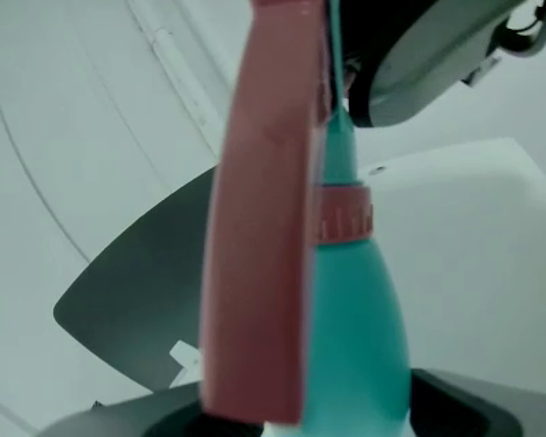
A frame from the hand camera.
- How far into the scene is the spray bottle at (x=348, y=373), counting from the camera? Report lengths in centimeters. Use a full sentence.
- Relative to the camera, the spray bottle at (x=348, y=373) sits at a depth of 4.8 cm.
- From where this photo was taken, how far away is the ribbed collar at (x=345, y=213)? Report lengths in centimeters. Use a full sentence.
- From where the picture was taken, the ribbed collar at (x=345, y=213) is about 5.9 cm away.
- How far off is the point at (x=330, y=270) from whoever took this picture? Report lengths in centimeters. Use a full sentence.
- The camera's distance to the point at (x=330, y=270) comes out to 5.6 cm.
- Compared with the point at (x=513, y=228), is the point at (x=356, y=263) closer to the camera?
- yes
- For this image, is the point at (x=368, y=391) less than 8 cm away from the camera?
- yes
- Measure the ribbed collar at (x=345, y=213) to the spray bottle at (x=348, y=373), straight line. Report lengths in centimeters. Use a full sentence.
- From the ribbed collar at (x=345, y=213) to the spray bottle at (x=348, y=373) it is 5.0 cm.
